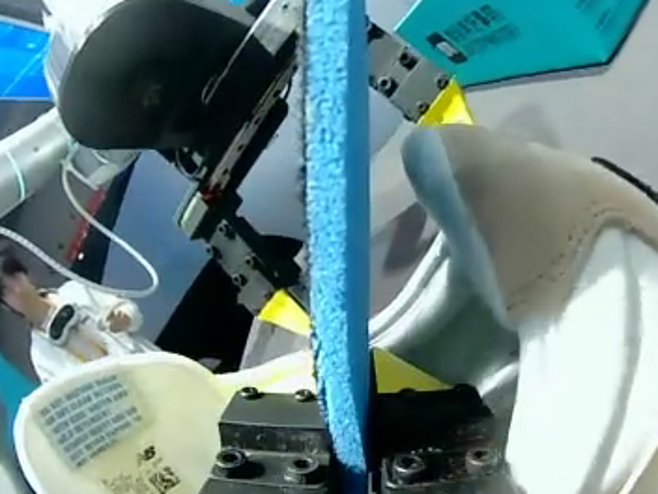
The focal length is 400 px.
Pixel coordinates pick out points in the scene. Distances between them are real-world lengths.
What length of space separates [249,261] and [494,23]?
31.1 centimetres

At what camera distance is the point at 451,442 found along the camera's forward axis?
2.86 inches

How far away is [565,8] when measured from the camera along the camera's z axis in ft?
0.693

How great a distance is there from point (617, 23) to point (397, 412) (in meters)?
0.319

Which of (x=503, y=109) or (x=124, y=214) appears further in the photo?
(x=124, y=214)

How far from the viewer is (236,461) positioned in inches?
2.68

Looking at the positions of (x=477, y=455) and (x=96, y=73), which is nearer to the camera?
(x=477, y=455)

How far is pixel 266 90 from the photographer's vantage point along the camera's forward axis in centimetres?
15.8

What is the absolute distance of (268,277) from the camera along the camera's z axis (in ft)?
0.554

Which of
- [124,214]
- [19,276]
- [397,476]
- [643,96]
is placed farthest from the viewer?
[124,214]

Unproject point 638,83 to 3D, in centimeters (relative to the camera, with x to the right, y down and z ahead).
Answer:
(19.8, -10.1, 18.1)

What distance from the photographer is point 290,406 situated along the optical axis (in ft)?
0.282

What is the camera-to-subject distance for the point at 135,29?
0.107 metres

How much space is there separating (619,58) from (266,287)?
29.0cm

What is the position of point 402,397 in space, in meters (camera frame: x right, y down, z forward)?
(0.017, 0.036, 0.088)

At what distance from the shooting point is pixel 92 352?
4.076 feet

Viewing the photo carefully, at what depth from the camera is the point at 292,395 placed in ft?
0.299

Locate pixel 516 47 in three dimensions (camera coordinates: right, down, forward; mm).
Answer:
(179, -188, 314)

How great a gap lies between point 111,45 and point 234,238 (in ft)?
0.329

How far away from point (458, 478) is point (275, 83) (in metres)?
0.154

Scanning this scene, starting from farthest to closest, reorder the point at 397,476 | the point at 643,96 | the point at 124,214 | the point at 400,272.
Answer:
1. the point at 124,214
2. the point at 400,272
3. the point at 643,96
4. the point at 397,476

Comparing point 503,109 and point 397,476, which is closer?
point 397,476

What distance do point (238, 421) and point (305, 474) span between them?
0.019m
